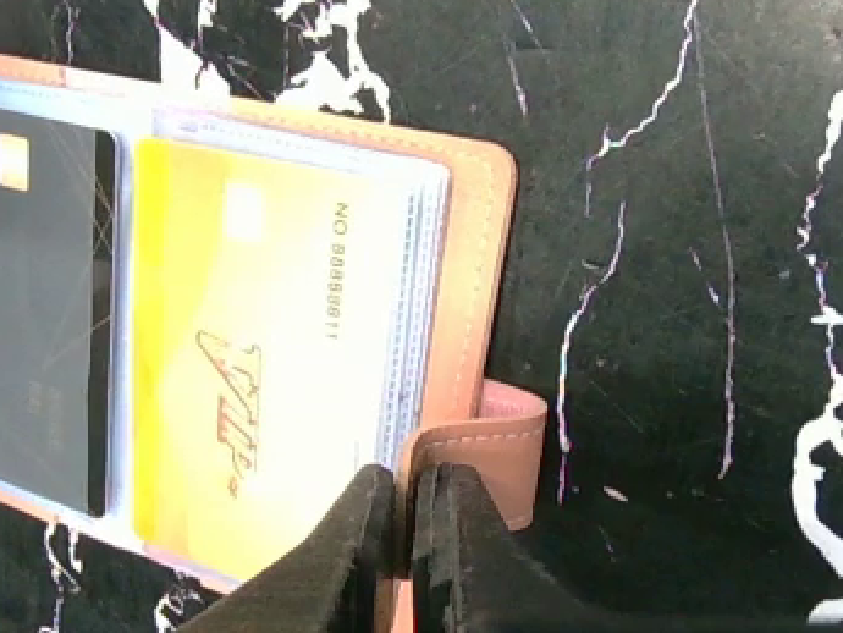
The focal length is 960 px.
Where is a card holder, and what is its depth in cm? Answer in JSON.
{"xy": [67, 216], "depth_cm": 19.7}
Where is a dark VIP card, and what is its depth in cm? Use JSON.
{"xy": [18, 186], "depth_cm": 20.2}
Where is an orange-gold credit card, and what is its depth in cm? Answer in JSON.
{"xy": [262, 260], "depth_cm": 17.1}
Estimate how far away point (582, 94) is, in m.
0.15
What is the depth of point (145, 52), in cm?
18.9
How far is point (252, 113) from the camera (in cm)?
17.9
